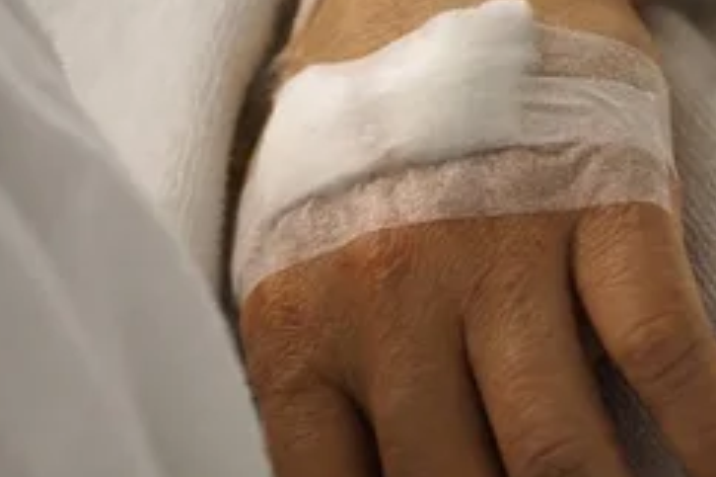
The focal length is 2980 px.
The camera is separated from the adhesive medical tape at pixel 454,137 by 23.0 in.
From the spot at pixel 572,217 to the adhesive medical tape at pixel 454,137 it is 1.1 in.
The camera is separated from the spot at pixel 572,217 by 23.1 in.
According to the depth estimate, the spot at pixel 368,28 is 24.5 in from the camera.
